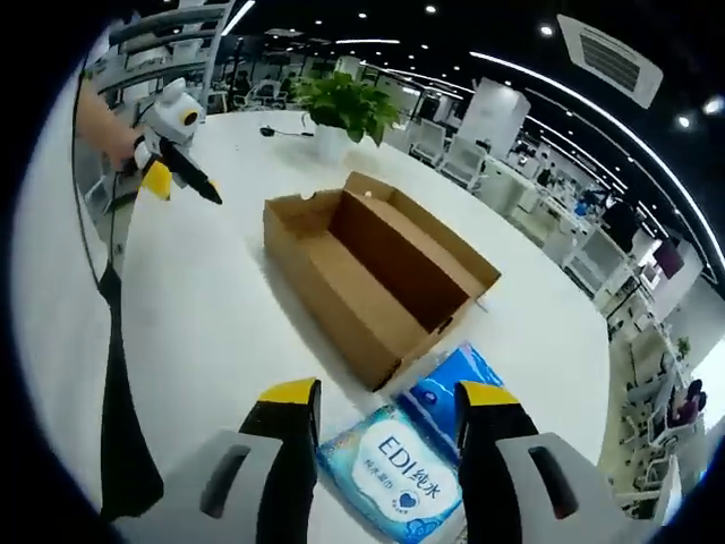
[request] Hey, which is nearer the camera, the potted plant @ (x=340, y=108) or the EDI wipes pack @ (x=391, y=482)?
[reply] The EDI wipes pack is nearer the lens.
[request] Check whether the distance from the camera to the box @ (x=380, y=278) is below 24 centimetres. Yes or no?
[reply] no
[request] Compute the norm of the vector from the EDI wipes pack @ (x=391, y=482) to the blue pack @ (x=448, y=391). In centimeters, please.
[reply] 11.1 centimetres or so.
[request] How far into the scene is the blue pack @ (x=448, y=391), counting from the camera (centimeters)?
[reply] 22.1 centimetres.
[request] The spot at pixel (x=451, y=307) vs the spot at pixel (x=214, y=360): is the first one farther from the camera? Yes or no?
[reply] yes
